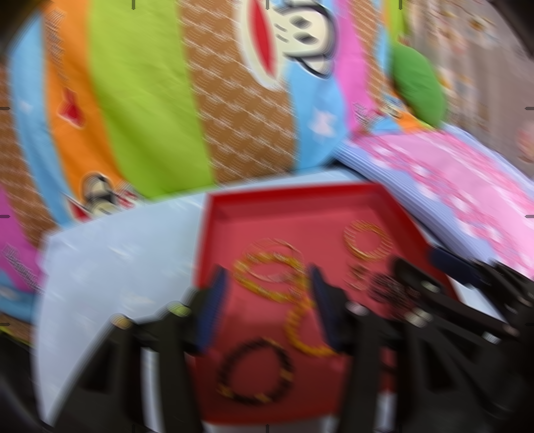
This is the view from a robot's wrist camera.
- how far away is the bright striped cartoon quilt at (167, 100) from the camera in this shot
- about 22.6 cm
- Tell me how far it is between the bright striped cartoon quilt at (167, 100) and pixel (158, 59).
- about 6.8 cm
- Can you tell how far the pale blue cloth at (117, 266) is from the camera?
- about 22.4 cm
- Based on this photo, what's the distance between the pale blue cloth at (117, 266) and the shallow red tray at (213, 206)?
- about 16.7 cm
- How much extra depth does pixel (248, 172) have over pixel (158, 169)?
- about 4.8 cm
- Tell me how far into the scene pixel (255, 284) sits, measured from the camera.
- about 20.3 cm
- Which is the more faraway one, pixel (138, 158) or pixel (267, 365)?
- pixel (138, 158)
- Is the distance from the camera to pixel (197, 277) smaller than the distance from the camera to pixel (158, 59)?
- yep
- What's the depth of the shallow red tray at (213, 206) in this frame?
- about 26.0 cm
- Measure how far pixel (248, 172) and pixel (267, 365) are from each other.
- about 26.7 cm
